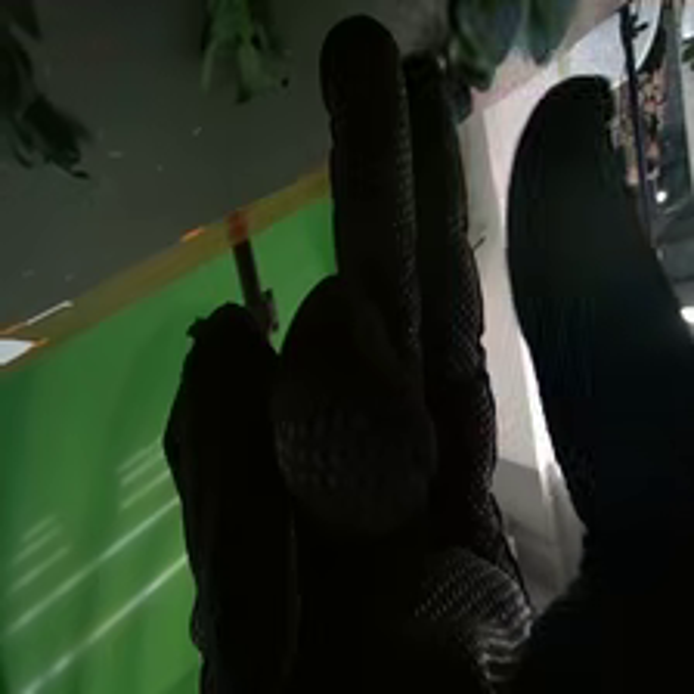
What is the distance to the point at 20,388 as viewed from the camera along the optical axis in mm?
1063

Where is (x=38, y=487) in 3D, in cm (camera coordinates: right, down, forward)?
(-97.4, 25.2, 108.4)

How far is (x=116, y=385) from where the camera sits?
1.165 m

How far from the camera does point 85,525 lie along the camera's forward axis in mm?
1136

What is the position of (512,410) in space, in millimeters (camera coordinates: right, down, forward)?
(1396, 319, 2999)

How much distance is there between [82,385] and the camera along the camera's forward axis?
113.0 centimetres

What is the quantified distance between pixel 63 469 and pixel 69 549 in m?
0.148

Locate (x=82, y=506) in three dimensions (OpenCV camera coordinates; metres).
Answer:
(-0.877, 0.298, 1.133)

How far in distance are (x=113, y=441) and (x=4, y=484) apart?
277 millimetres

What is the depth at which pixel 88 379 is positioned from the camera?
44.72 inches

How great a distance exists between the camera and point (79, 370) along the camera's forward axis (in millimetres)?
1125

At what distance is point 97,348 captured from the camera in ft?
3.752

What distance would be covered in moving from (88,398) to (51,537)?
10.36 inches

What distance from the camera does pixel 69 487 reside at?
1.120 meters

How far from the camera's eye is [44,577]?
1091 millimetres
